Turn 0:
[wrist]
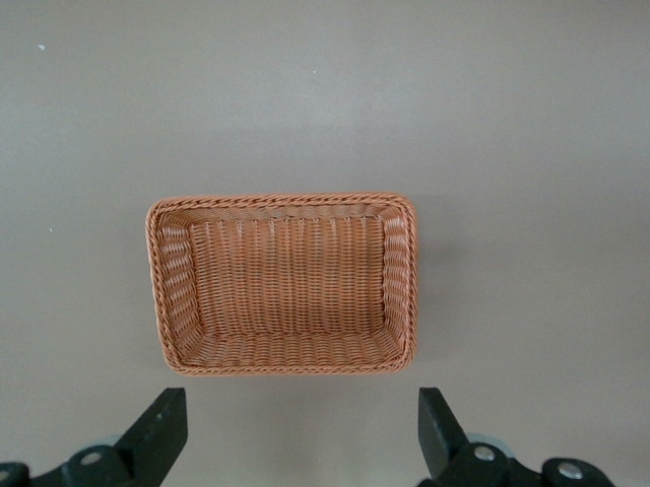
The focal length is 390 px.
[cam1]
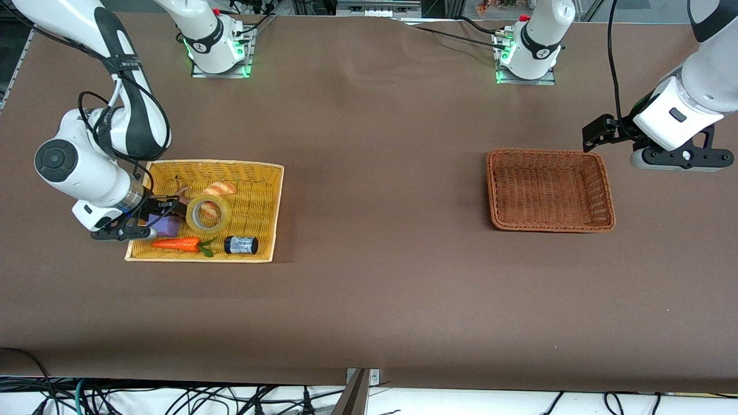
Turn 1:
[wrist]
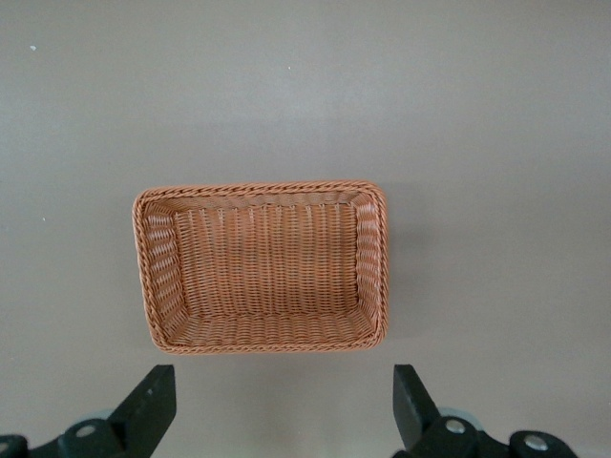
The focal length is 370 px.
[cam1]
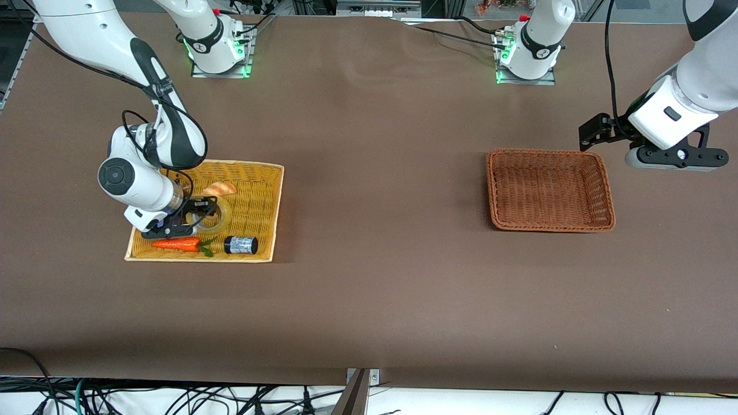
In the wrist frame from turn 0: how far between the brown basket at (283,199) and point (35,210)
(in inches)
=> 14
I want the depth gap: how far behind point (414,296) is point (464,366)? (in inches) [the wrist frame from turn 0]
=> 3
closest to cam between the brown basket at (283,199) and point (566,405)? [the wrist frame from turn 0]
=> brown basket at (283,199)
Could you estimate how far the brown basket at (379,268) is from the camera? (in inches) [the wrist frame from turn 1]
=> 20
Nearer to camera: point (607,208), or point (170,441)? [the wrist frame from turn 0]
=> point (170,441)
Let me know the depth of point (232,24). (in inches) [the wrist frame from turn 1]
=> 20
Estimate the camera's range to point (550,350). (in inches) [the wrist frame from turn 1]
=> 23
